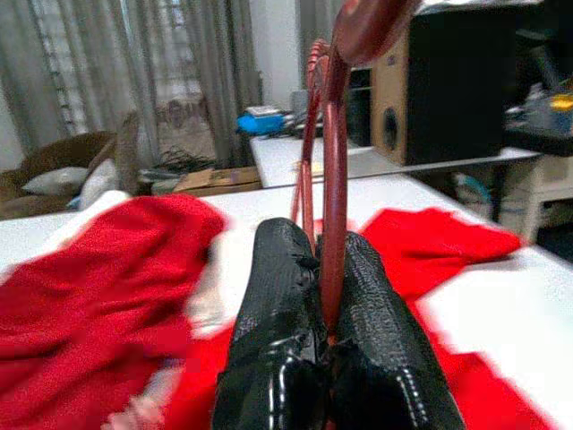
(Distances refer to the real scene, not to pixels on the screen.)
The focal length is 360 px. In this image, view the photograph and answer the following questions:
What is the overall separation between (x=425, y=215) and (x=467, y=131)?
1.458 ft

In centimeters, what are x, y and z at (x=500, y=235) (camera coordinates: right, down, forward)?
(27.6, 2.8, 46.1)

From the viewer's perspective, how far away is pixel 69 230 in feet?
1.725

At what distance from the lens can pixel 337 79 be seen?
68 mm

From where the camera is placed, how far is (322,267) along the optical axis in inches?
2.64

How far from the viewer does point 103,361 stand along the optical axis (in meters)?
0.248

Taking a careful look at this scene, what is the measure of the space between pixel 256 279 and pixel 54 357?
24.2 cm

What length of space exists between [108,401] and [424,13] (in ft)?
2.974

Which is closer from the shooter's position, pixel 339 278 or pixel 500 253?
pixel 339 278

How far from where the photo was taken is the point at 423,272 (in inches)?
16.45

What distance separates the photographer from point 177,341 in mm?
281

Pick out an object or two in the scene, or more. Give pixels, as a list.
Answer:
- rod [334,180]

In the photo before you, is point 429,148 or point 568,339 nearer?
point 568,339

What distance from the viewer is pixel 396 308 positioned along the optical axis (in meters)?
0.063

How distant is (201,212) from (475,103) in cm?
75.7

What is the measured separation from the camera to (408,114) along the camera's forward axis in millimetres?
855

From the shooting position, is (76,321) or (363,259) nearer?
(363,259)

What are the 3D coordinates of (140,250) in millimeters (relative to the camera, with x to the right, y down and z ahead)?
(-138, 36, 351)
